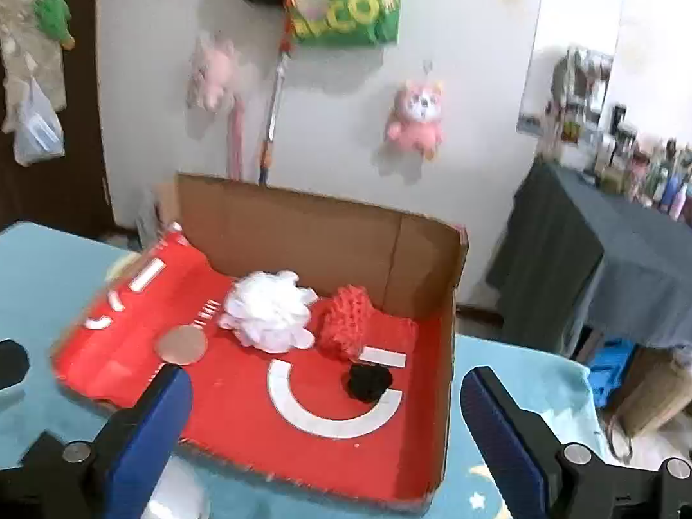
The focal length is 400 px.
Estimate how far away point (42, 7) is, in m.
0.950
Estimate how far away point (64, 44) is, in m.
1.152
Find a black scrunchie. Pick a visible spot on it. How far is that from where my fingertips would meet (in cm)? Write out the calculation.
Where the fingertips would meet: pixel (327, 373), depth ≈ 12.9 cm
Black scrunchie: pixel (369, 381), depth ≈ 36.7 cm
Forward = object depth - fingertip depth = 36.7 - 12.9 = 23.8 cm
Right of the fingertips ≈ 4.2 cm
Down from the fingertips ≈ 7.5 cm
Distance = sqrt(forward^2 + right^2 + down^2) = sqrt(23.8^2 + 4.2^2 + 7.5^2) = 25.3 cm
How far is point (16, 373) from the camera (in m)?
0.115
